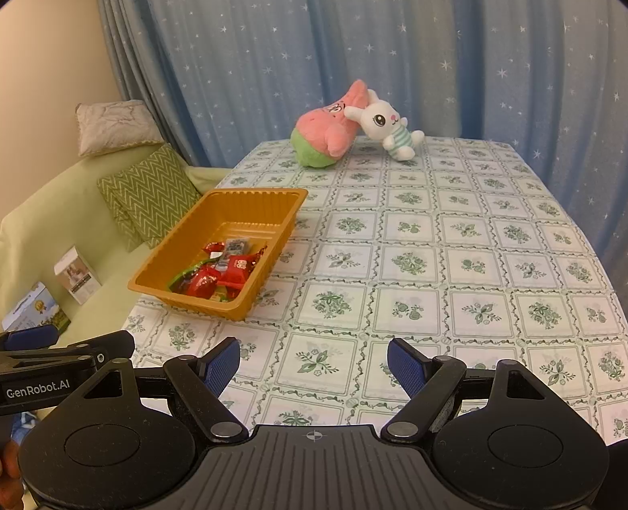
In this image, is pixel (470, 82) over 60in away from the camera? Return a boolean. False
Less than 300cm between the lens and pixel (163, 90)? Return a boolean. True
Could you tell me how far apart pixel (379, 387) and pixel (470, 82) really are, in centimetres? 89.2
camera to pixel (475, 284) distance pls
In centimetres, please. 38.4
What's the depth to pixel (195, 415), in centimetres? 5.9
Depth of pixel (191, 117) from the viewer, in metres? 1.334
